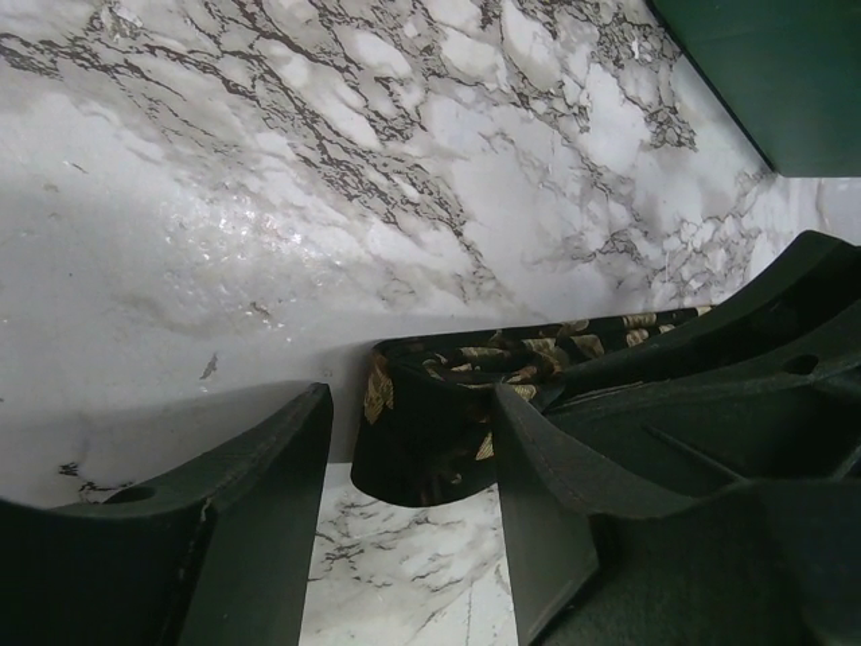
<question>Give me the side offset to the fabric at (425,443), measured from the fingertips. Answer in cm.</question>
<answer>About 0.4 cm right.</answer>
